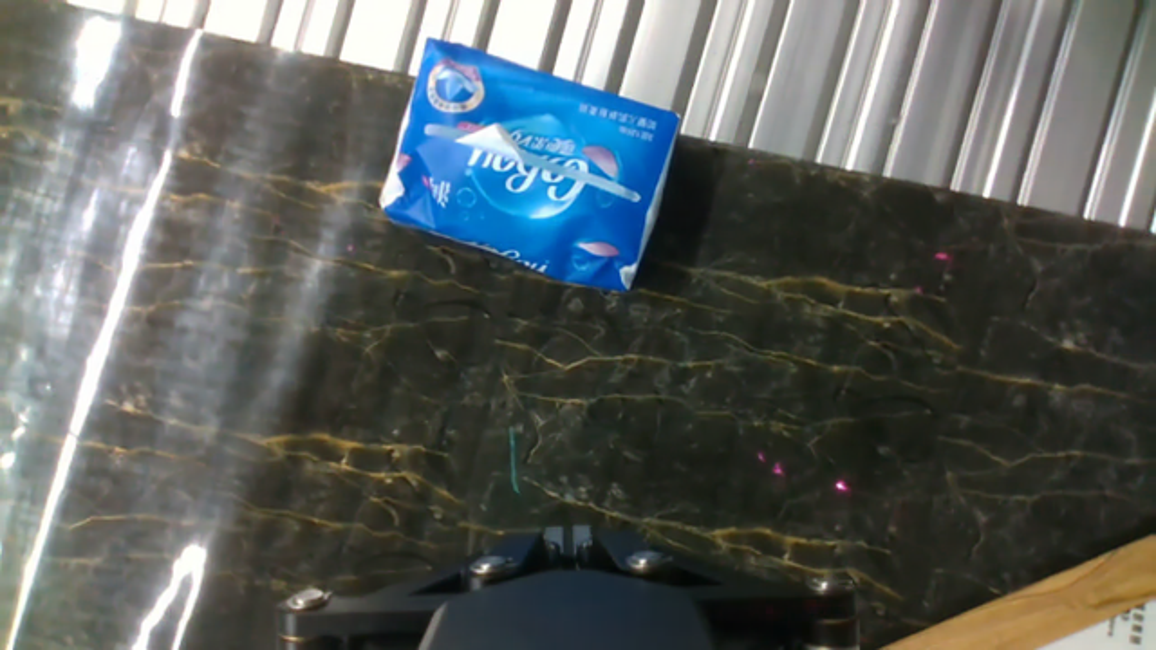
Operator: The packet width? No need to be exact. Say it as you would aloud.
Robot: Ten centimetres.
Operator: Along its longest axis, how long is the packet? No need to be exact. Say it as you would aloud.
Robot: Fourteen centimetres.
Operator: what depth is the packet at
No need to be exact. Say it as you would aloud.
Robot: Forty-one centimetres.
